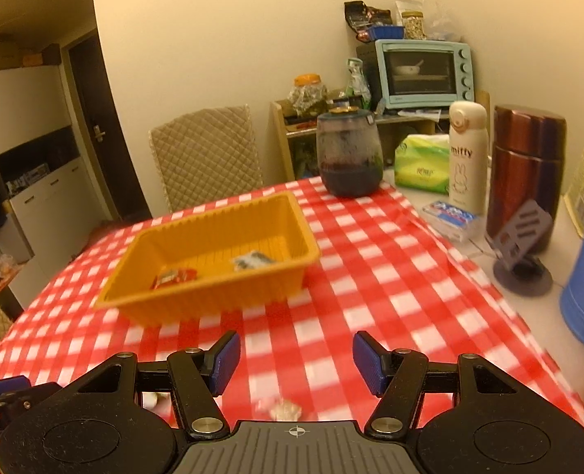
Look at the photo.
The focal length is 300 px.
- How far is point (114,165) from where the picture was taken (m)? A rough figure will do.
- Depth: 2.86 m.
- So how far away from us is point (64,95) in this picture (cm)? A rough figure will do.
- Roughly 228 cm.
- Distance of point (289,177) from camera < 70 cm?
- No.
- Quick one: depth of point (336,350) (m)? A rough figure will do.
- Somewhere near 0.28 m.
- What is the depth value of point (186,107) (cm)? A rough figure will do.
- Depth: 131 cm.
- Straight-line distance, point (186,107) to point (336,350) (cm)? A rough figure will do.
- Around 137 cm, point to point.
